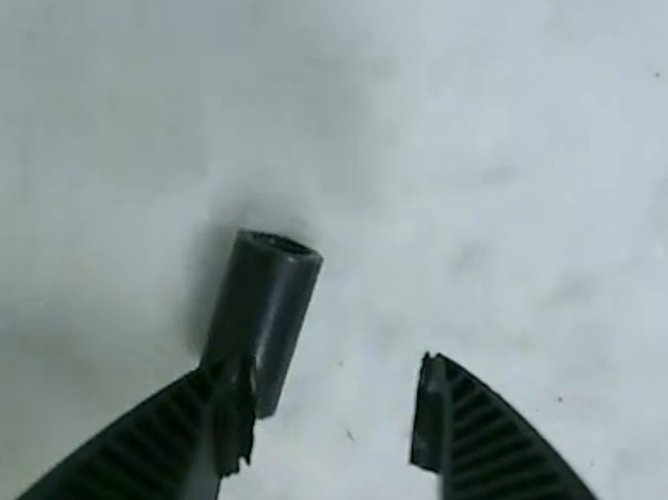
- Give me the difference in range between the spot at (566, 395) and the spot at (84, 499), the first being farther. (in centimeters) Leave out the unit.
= 6.8
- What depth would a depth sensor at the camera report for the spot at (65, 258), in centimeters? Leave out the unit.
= 15.5
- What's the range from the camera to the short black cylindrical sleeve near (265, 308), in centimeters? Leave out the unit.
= 14.2
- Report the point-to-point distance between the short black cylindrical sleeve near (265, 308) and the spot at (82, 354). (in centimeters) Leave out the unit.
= 4.5
